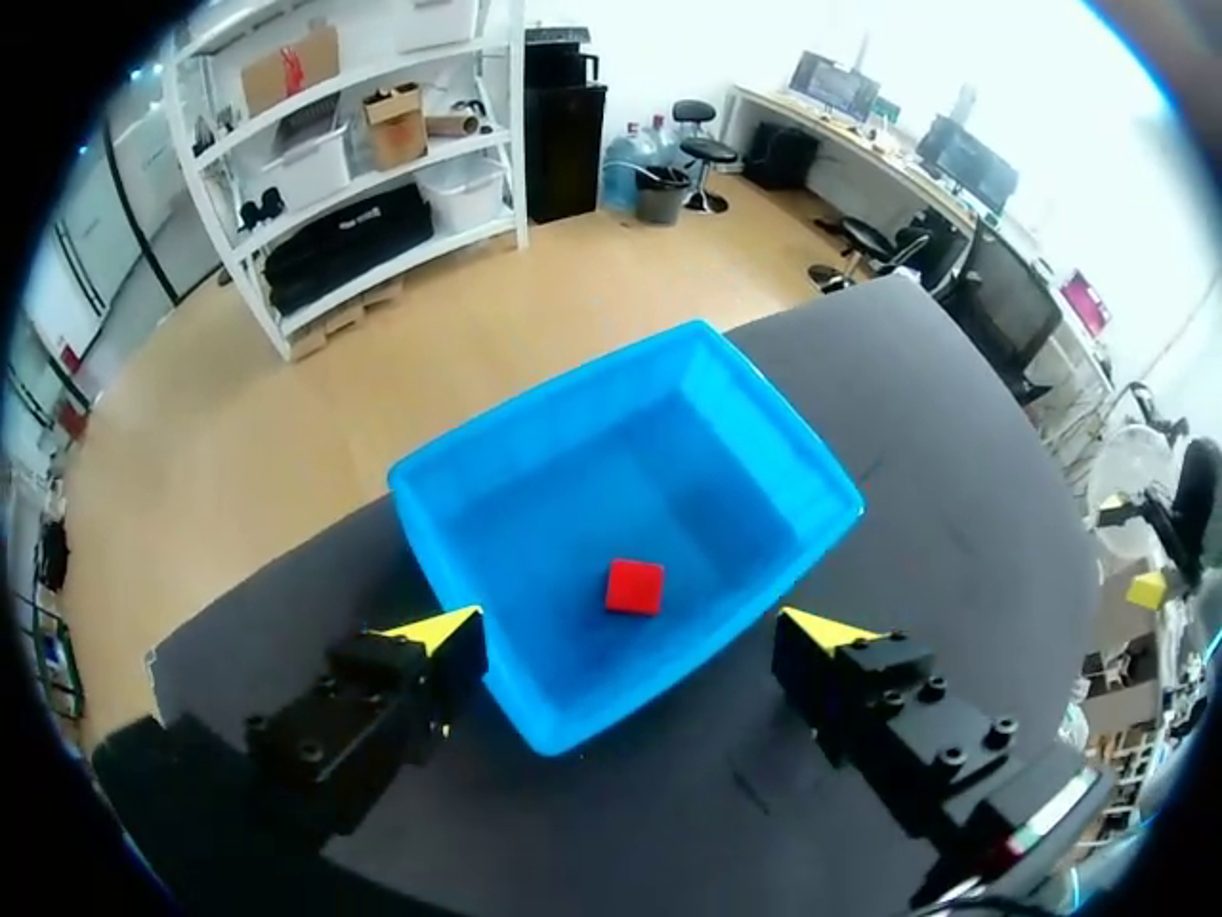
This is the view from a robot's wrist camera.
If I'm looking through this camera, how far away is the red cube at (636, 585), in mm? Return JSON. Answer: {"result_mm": 217}
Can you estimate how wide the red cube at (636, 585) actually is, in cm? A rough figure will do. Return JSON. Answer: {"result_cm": 3}
